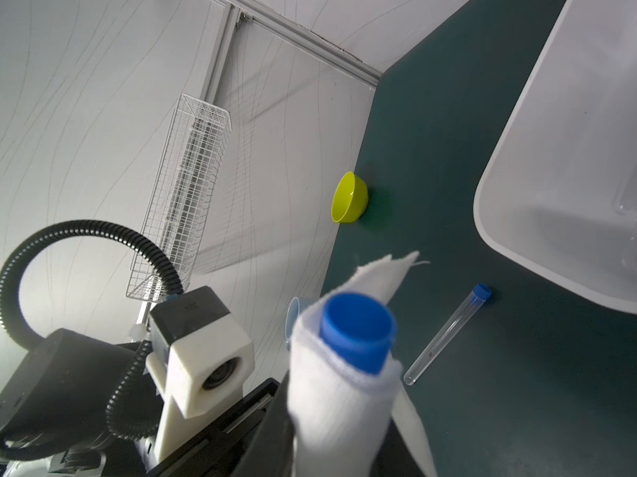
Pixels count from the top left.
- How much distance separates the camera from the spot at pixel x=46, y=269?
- 56.4 cm.
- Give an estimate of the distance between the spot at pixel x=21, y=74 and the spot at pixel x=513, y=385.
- 90.9 cm.
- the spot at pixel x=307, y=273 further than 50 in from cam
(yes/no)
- No.
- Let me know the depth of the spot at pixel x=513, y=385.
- 24.0 cm.
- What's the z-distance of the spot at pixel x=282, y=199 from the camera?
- 69.7 cm.
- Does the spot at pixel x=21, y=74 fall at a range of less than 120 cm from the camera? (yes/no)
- Yes.
